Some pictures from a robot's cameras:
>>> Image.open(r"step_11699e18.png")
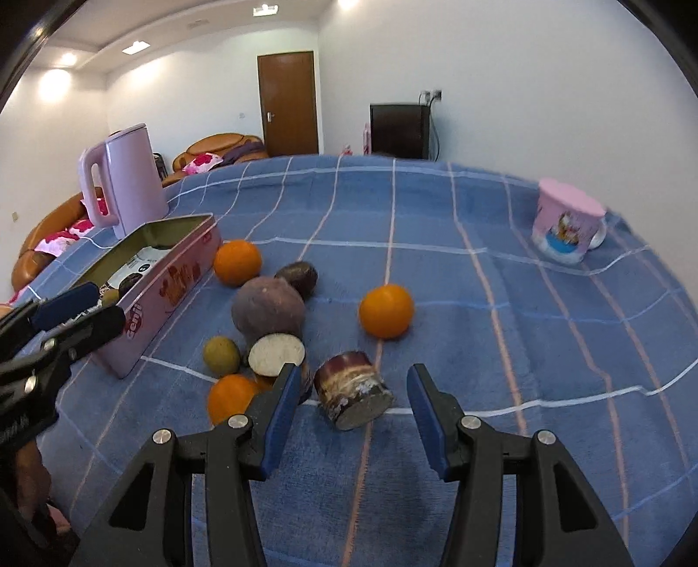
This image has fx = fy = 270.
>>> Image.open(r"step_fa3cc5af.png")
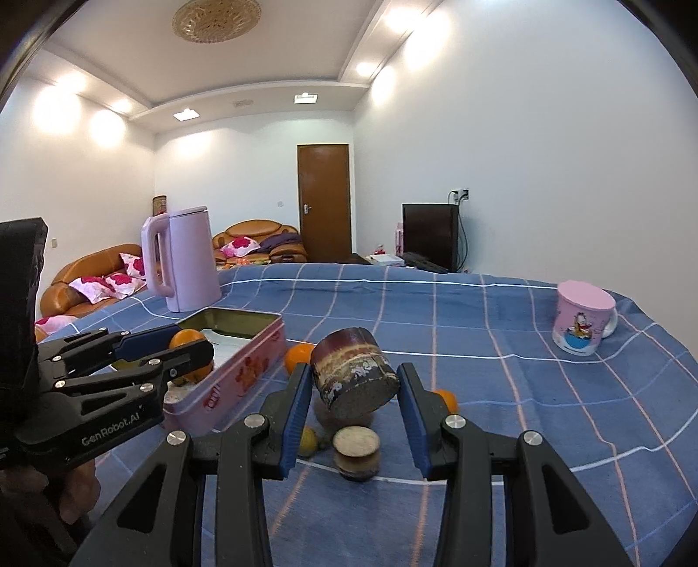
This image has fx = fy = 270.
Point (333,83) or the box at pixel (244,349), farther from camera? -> Point (333,83).
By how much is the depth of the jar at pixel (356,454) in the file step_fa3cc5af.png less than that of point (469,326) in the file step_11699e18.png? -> 2.6 cm.
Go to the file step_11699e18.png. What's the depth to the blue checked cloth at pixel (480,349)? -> 16.6 cm.
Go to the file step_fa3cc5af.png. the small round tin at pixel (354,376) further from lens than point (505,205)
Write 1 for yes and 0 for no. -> 0
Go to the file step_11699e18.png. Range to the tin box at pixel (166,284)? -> 19.8 cm.
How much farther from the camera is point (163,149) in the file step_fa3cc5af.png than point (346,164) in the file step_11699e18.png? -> 285.0 cm.
